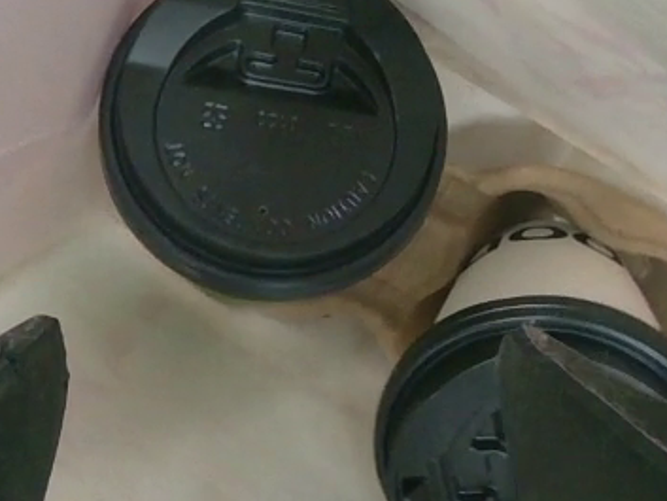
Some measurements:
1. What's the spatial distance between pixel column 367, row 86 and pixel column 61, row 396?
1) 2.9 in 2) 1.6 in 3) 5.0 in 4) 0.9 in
3
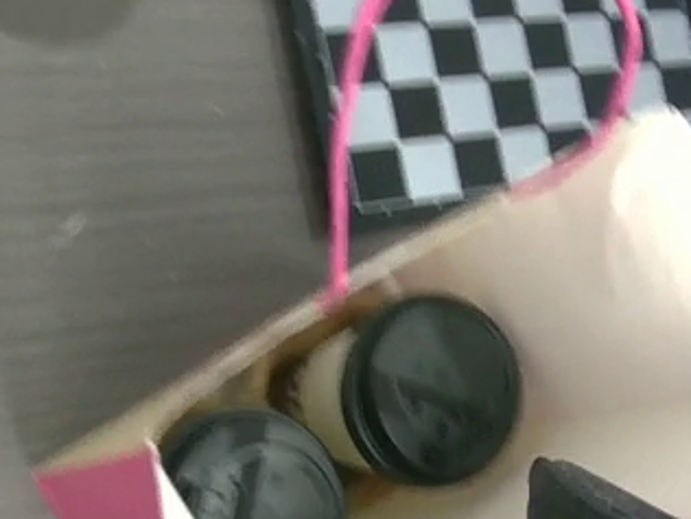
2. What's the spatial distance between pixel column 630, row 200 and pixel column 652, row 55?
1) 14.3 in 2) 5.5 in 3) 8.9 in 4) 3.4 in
1
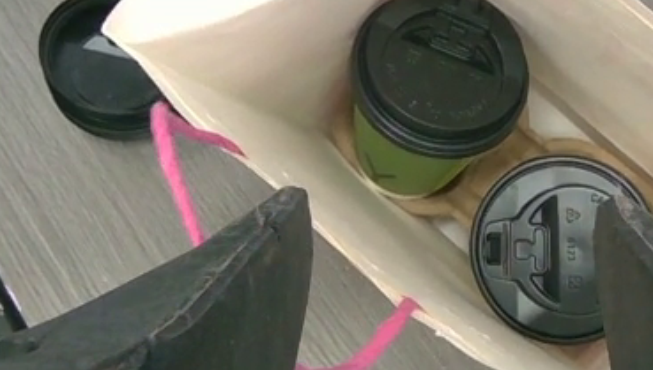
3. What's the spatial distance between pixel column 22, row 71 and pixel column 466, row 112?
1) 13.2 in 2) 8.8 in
1
